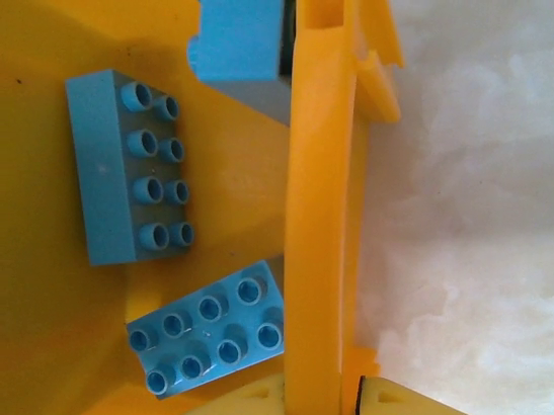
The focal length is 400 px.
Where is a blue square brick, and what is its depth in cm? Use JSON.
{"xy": [129, 149], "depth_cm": 13.6}
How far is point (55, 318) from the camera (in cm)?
14.6
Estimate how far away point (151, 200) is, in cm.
13.9
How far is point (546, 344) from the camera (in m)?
0.130
